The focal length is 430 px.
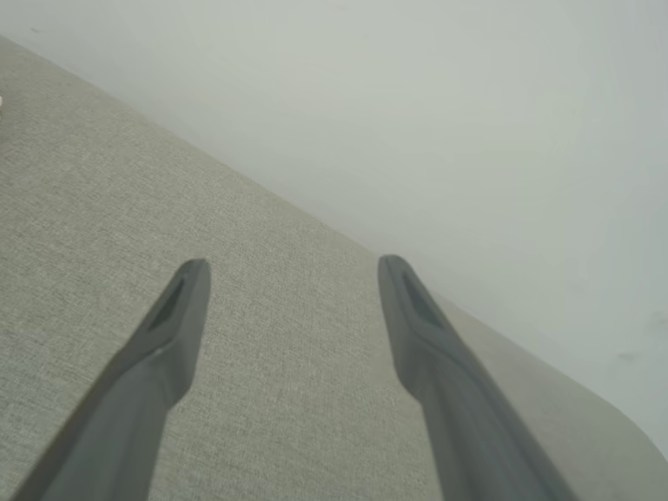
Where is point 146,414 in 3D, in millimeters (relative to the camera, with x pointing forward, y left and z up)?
(70, 32, -28)

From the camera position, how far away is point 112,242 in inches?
10.57

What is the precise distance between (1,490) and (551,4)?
66.8 centimetres

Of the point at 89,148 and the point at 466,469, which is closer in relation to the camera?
the point at 466,469

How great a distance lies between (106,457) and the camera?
0.196 feet

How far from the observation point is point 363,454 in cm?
27.3

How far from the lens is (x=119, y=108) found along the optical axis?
407 millimetres

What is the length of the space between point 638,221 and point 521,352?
12.20 inches

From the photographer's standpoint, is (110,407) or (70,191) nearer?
(110,407)

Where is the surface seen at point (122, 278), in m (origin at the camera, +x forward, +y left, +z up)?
(0.254, 0.131, -0.017)

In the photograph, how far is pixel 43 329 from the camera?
0.205 m

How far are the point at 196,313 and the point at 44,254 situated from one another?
198 millimetres

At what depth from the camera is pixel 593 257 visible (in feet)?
2.319

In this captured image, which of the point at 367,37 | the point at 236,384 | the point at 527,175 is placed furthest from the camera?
the point at 527,175

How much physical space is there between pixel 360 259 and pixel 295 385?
0.213 metres

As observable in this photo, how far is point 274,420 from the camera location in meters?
0.251

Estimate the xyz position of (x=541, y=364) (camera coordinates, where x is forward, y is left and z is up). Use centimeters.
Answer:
(57.4, -27.5, -15.1)

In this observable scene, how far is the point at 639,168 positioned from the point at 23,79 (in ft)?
2.515

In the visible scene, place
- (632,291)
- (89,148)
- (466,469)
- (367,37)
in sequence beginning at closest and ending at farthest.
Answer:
1. (466,469)
2. (89,148)
3. (367,37)
4. (632,291)

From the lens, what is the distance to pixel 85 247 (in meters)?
0.254

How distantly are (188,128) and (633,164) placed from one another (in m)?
0.653

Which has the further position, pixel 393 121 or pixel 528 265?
pixel 528 265

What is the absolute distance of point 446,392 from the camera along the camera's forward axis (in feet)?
0.238
